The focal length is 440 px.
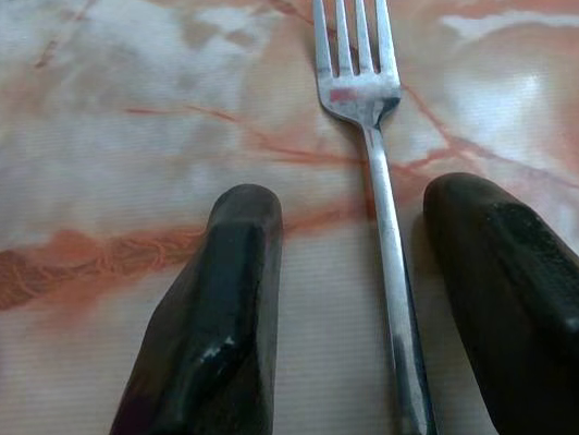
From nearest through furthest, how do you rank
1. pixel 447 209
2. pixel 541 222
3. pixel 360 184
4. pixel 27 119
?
pixel 541 222 → pixel 447 209 → pixel 360 184 → pixel 27 119

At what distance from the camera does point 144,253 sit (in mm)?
112

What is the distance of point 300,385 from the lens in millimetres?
92

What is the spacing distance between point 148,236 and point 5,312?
0.038m

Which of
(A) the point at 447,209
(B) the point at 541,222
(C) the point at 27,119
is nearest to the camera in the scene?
(B) the point at 541,222

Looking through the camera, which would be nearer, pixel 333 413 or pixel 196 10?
pixel 333 413

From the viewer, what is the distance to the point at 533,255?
0.210ft

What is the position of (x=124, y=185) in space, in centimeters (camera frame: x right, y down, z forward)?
(-4.6, -0.9, 12.3)

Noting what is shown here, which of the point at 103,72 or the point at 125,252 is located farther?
the point at 103,72

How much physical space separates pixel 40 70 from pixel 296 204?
0.106 m

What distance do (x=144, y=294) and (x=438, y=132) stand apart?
0.291 feet

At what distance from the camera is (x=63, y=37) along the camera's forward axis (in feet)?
0.521

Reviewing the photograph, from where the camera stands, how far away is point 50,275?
112 mm

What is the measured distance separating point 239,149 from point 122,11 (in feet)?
0.277

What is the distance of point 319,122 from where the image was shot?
0.126 m

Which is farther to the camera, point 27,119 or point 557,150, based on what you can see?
point 27,119

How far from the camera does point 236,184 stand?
0.119 m

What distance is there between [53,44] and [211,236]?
119 mm

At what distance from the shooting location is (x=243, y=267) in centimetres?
7.5

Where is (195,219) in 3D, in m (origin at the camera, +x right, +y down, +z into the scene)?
(-0.025, 0.001, 0.115)

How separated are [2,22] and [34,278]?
11.4 centimetres

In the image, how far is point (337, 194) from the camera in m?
0.114

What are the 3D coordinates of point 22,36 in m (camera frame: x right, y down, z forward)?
(-0.099, -0.067, 0.162)
